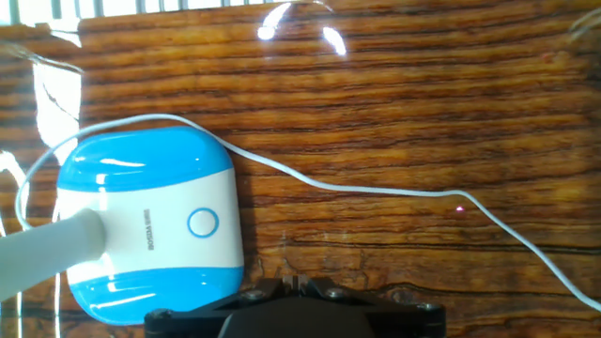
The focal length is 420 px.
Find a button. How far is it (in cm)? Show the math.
Location: (203, 220)
Edge pixels: (188, 222), (218, 222)
Span in the image = 218 - 188 = 30 px
Physical span ~ 2.5 cm
Distance from the camera = focal length * physical span / span in the image = 420 * 2.5 / 30 = 35.0 cm
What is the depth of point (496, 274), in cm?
38.9
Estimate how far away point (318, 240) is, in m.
0.39
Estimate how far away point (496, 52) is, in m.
0.39
